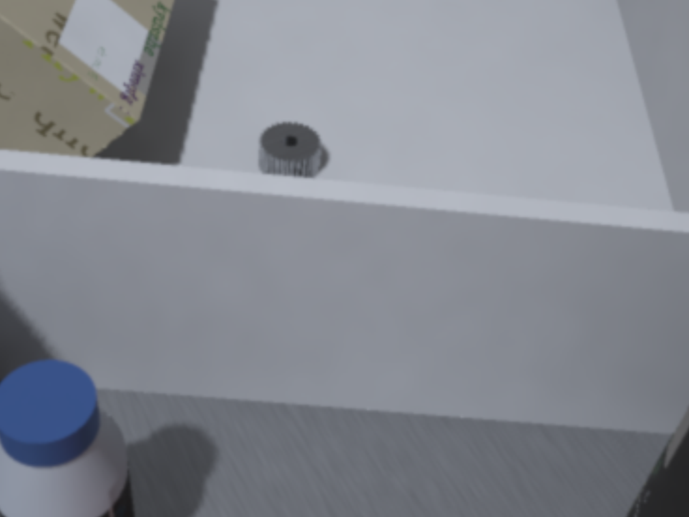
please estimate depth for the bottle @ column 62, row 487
30.5 centimeters
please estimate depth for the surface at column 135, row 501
39.0 centimeters
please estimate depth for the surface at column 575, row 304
37.4 centimeters
